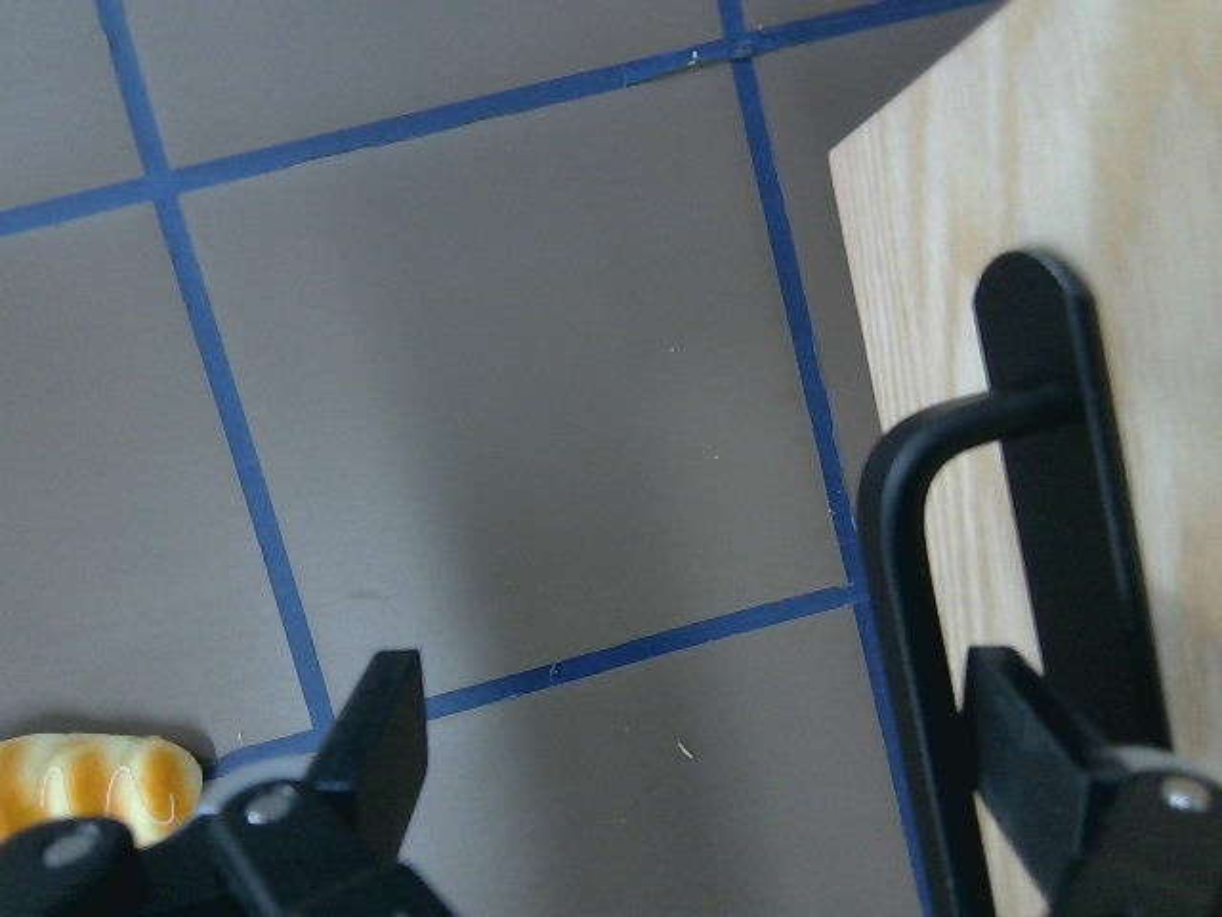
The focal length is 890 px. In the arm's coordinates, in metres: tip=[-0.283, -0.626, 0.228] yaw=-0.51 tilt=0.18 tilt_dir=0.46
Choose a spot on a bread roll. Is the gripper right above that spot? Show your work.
Bread roll: at (138, 782)
Going straight down, the gripper lands at: (614, 519)
Gap right in the image ≈ -0.187 m
Gap up in the image ≈ -0.094 m
Image right, in the arm's axes = (cos(yaw), sin(yaw)) = (cos(-0.51), sin(-0.51)) = (0.873, -0.488)
Image up, in the arm's axes = (-sin(yaw), cos(yaw)) = (0.488, 0.873)
Move = gap right · image right + gap up · image up = -0.187 · (0.873, -0.488) + (-0.094) · (0.488, 0.873) = (-0.209, 0.009) m
Target = tip + move = (-0.283, -0.626) + (-0.209, 0.009) = (-0.492, -0.617) m
Length of the move = √((-0.209)² + 0.009²) = 0.209 m
Lined up (within 0.02 m)? 0.209 ≥ 0.02, so no
